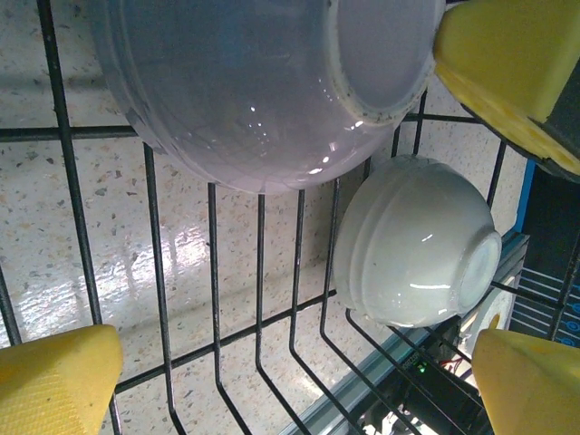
Q: Sideways move to line up with the bowl at pixel [421, 251], please. I need it in centimetres. Format: JSON Positive means right.
A: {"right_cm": 6.8}
Q: How far forward must the end effector still travel before its fingertips draw level with the bowl at pixel [421, 251] (centimetres)? Format: JSON
A: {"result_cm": 9.4}
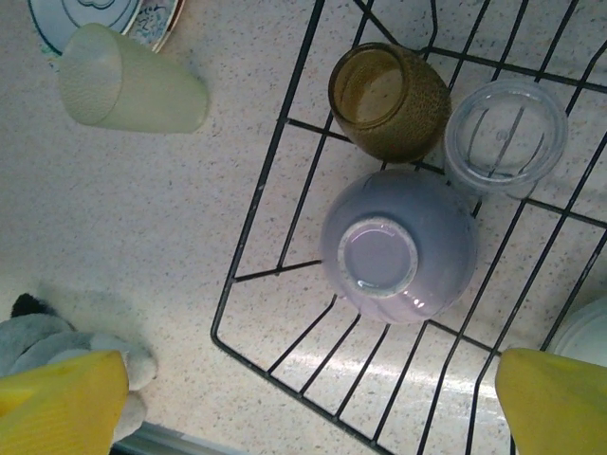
Q: Sideways move to line up with the brown textured cup at pixel [389, 99], please. I need it in centimetres. Format: JSON Use signs: + is right.
A: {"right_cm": 4.5}
Q: How far forward must the end effector still travel before its fingertips draw level with the dish rack at pixel [563, 212] (centimetres)? Format: JSON
A: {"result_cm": 15.9}
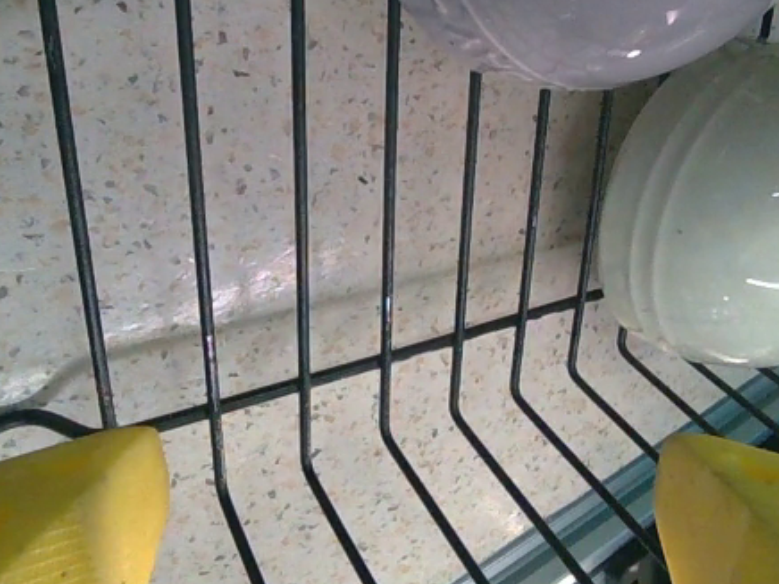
Q: Sideways move to line up with the dish rack at pixel [595, 552], please. I need it in centimetres. Format: JSON Positive means right.
A: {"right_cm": 9.2}
Q: How far forward must the end effector still travel before its fingertips draw level with the dish rack at pixel [595, 552] (centimetres)? Format: JSON
A: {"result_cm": 15.8}
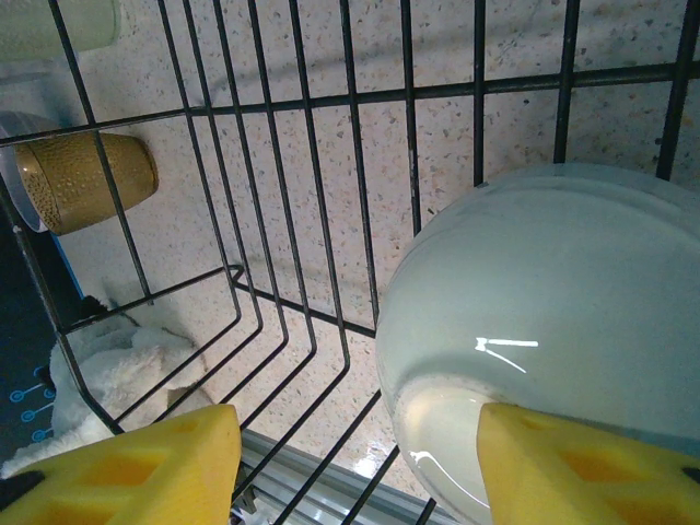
Q: Sideways move to line up with the white bowl at pixel [545, 295], please. I need it in centimetres. Format: JSON Count right as positive.
A: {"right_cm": 3.4}
Q: How far forward must the end effector still travel before its fingertips draw level with the brown cup at pixel [63, 181] (centimetres)? Format: JSON
A: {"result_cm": 21.6}
